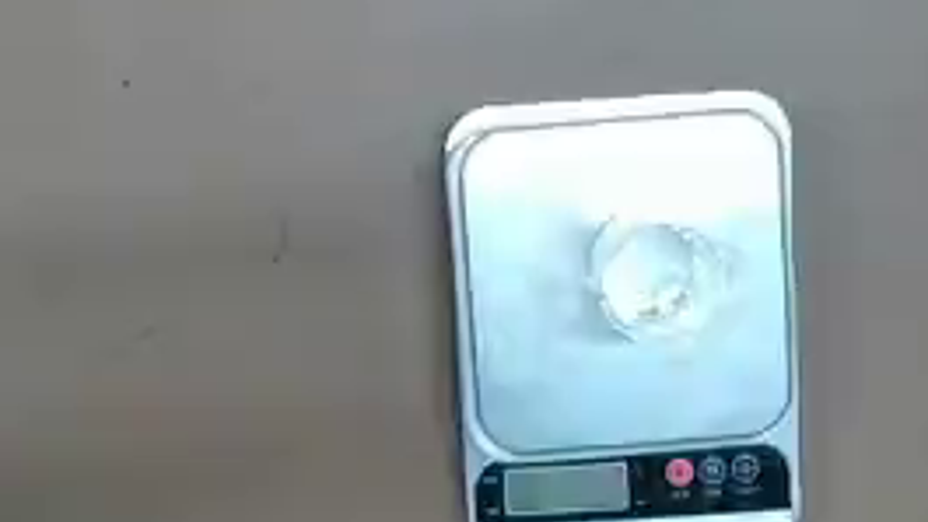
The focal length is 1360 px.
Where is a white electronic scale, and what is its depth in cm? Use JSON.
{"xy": [618, 471], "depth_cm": 59.0}
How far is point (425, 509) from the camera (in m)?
0.616
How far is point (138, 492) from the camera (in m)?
0.617
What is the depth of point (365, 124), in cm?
59.5
